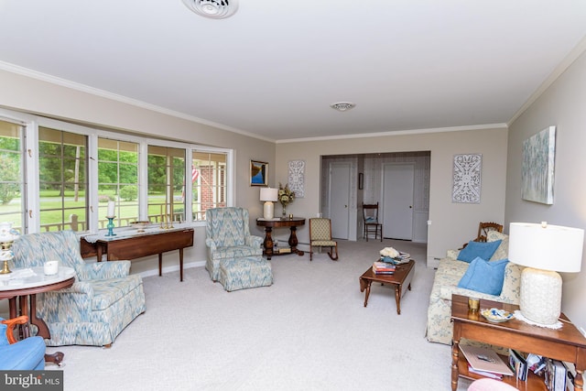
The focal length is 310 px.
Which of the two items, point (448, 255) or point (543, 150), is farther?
point (448, 255)

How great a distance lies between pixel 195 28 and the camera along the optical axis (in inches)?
78.4

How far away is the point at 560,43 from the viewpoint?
2113mm

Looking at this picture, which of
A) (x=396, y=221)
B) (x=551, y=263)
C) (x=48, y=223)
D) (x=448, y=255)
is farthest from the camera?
(x=396, y=221)

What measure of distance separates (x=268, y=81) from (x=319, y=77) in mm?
482

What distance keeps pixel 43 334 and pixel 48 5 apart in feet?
7.63

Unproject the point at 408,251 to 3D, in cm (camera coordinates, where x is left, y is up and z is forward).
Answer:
(-241, -116, 641)

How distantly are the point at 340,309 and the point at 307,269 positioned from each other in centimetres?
162

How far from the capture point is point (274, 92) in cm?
329

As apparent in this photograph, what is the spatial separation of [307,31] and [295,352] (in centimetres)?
236

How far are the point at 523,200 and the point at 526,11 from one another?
2.47 m

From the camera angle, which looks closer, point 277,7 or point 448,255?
point 277,7

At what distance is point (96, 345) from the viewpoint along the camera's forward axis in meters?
2.50

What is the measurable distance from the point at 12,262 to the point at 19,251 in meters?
0.09

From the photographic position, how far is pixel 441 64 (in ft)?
8.18

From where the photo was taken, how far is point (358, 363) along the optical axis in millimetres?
2322

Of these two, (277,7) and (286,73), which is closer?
(277,7)

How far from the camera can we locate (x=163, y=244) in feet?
12.9

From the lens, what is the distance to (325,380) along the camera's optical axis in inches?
82.8

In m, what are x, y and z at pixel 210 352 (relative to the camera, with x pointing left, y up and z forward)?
(0.66, -1.24, 2.45)

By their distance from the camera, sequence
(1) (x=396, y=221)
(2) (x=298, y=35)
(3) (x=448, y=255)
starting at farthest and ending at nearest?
(1) (x=396, y=221), (3) (x=448, y=255), (2) (x=298, y=35)

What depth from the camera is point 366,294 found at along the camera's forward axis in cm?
342

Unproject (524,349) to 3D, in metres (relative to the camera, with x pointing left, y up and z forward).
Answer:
(-1.34, -0.89, 1.79)
